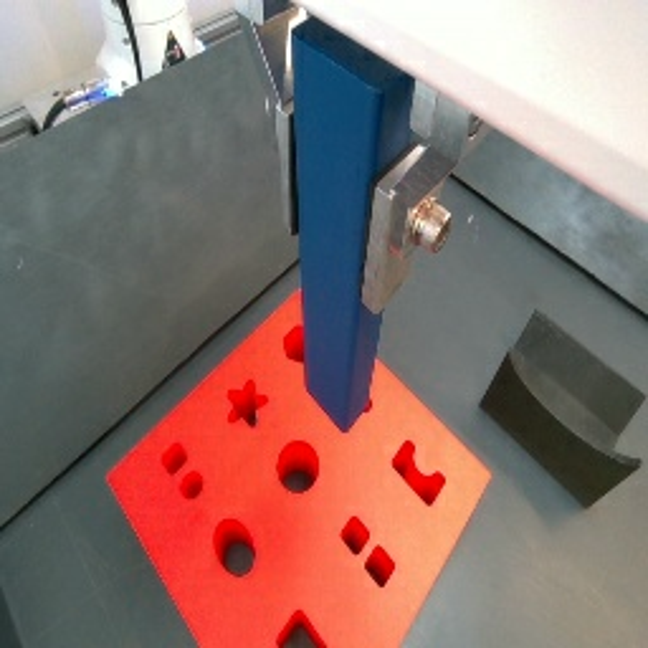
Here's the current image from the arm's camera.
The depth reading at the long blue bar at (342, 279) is 151 mm.
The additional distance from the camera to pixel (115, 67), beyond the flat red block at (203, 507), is 243 mm.
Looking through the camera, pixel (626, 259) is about 497 mm away.
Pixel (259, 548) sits 300 mm from the camera.
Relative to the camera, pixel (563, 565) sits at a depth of 347 mm.
